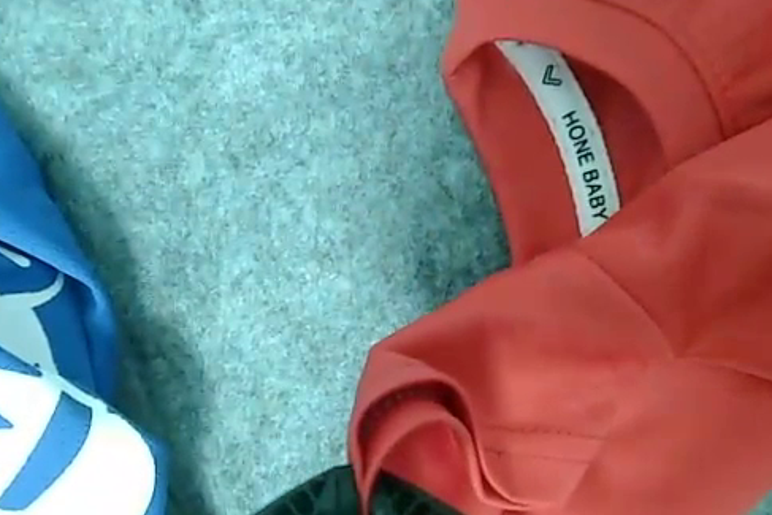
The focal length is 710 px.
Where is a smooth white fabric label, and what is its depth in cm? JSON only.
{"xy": [542, 68], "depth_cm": 16.4}
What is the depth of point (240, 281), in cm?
19.2
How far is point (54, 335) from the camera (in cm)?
17.4
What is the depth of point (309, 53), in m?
0.180
